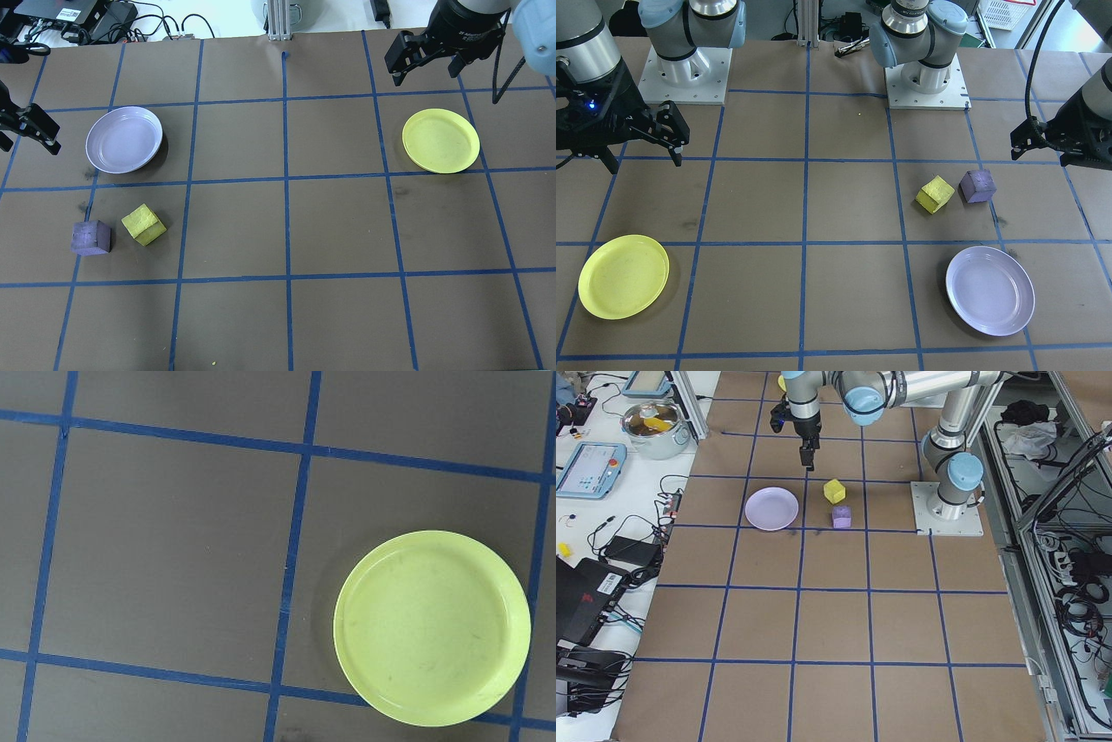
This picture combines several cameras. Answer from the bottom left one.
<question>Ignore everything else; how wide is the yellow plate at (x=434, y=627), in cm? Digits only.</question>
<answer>18.6</answer>
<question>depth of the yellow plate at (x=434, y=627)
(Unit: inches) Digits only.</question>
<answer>18.3</answer>
